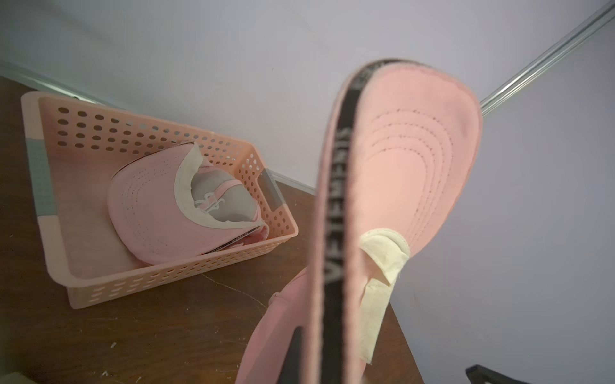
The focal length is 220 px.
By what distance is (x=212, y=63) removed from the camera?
0.361 metres

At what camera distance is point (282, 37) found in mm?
358

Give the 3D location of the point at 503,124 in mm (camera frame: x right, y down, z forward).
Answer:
(517, -210, 570)

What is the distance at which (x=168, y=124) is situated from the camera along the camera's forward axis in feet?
1.050

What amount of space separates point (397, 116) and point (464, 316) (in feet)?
2.203

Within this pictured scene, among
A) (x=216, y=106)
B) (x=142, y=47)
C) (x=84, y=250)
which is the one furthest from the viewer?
(x=216, y=106)

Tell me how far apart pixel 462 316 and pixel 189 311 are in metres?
0.640

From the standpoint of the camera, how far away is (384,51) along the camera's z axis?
0.416m

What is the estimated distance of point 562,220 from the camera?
0.469 meters

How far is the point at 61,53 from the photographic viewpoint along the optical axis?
0.995 feet

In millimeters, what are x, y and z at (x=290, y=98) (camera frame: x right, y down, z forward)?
(-36, -213, 445)

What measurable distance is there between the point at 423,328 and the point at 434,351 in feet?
0.179

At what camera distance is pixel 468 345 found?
1.773 feet

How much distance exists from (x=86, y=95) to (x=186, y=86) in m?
0.149

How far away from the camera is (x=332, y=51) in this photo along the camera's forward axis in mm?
394

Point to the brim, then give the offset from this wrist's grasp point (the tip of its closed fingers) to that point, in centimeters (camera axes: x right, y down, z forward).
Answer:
(415, 160), offset (4.9, -7.1, 0.3)

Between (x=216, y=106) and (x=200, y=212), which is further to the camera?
(x=216, y=106)

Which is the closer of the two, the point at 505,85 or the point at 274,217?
the point at 274,217

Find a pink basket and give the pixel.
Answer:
[99, 278]
